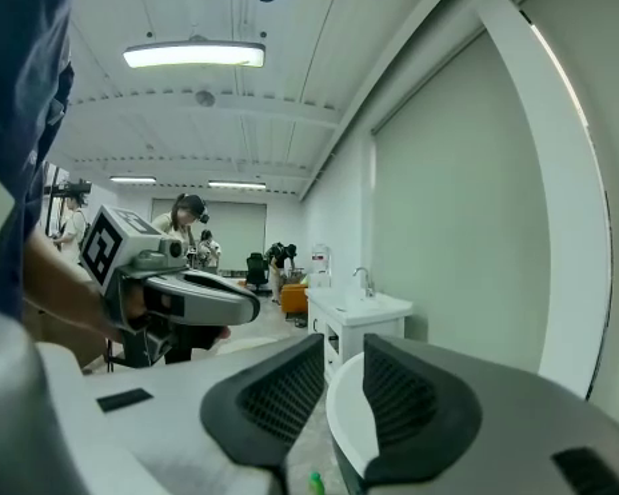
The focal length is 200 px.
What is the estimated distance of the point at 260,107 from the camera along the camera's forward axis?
183.9cm

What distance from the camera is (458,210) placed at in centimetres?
93.1

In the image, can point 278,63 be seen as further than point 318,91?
No

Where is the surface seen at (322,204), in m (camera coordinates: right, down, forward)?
(0.202, -0.714, 3.322)

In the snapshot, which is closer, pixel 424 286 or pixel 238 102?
pixel 424 286

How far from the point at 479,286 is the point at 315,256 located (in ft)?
7.05

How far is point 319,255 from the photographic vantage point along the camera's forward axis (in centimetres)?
278.9

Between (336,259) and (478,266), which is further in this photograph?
(336,259)

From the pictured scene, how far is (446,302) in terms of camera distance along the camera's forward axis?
1015 millimetres

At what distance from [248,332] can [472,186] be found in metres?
2.97

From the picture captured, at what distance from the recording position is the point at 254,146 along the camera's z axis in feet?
9.44

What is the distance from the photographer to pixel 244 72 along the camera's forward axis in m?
1.49

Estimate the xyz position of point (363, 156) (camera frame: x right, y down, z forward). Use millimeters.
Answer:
(531, -926, 1864)

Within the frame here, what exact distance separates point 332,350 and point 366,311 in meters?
0.36

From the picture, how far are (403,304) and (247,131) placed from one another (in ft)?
9.08

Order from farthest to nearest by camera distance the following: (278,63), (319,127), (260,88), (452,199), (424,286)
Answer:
(319,127) > (260,88) > (278,63) > (424,286) > (452,199)

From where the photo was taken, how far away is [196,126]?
231.5 cm

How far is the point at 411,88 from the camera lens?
1197mm

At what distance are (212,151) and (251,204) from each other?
1878mm

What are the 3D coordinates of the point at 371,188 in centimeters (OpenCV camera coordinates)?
(60.3, -58.0, 185.9)

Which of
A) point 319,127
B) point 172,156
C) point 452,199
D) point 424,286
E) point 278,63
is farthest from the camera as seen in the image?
point 172,156

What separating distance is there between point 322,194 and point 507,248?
2.94 m

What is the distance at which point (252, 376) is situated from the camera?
0.235ft
